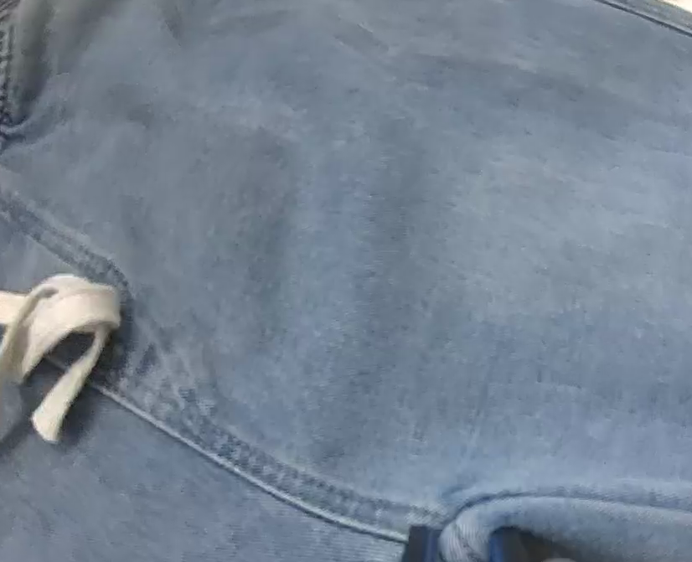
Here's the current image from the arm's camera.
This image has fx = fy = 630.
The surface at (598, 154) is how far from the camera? around 23.3 centimetres
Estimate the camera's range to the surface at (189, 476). around 19.2 centimetres
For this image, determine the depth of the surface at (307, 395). around 20.0 centimetres
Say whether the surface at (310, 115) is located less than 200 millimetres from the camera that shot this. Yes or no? no
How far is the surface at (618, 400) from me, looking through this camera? around 19.4 centimetres
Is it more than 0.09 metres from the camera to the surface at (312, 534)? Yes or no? yes
